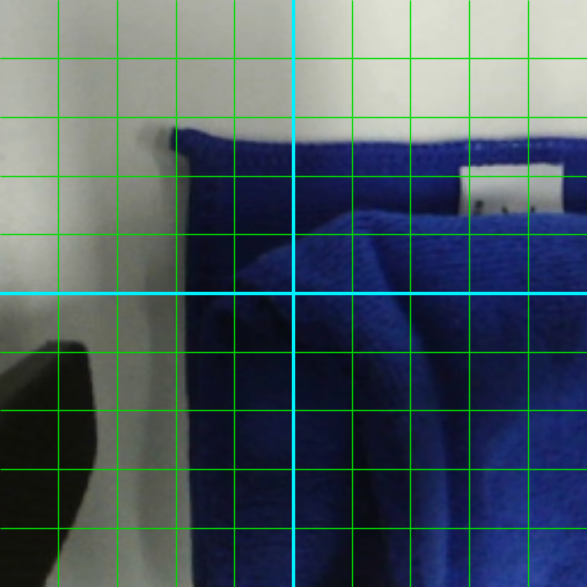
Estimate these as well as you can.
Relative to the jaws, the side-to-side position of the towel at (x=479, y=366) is 22 mm to the right.
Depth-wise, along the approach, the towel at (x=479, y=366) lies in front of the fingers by 8 mm.
